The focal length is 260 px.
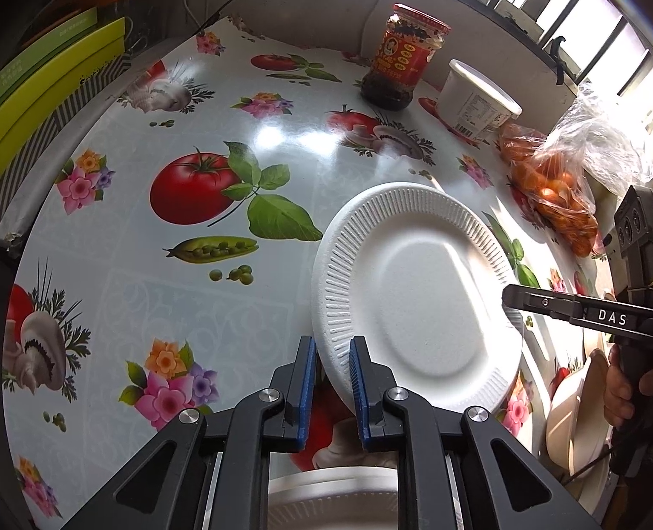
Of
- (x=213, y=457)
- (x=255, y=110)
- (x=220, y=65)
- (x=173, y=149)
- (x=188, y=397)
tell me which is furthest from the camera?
(x=220, y=65)

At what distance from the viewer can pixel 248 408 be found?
0.07 metres

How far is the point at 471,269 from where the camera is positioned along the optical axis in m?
0.18

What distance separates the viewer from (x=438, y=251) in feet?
0.58

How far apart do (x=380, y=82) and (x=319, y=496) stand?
0.36 m

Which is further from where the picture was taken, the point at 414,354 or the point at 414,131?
the point at 414,131

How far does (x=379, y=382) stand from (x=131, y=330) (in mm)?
133

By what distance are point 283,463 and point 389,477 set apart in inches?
2.17

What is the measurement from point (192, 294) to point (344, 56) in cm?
43.7

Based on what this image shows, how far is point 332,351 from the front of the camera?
118 millimetres

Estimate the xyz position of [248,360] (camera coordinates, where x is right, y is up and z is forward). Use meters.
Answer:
(-0.041, -0.049, 0.126)

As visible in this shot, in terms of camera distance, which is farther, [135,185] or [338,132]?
[338,132]

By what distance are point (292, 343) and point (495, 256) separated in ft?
0.57

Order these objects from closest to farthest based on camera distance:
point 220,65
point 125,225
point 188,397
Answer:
point 188,397, point 125,225, point 220,65

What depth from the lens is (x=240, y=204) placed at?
0.538 ft

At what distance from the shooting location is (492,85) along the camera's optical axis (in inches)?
9.86

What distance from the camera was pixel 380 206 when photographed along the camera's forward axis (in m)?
0.16

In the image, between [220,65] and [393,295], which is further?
[220,65]

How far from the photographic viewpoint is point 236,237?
154 millimetres

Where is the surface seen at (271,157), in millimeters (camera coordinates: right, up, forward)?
(-43, 84, 189)

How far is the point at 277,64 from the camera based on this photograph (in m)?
0.27

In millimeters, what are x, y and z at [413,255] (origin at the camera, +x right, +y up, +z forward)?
(58, 6, 168)

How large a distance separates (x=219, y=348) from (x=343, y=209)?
0.10 m
